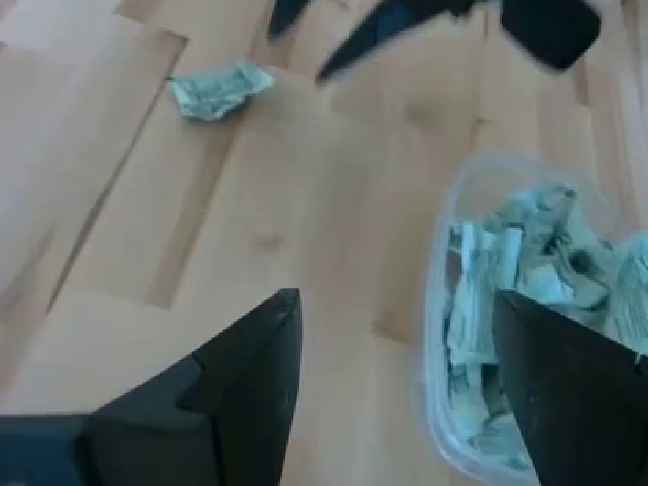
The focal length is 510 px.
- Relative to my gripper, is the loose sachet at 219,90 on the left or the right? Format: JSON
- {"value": "left"}
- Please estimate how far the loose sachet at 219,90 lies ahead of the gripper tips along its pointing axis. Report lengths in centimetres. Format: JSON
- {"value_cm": 18.3}
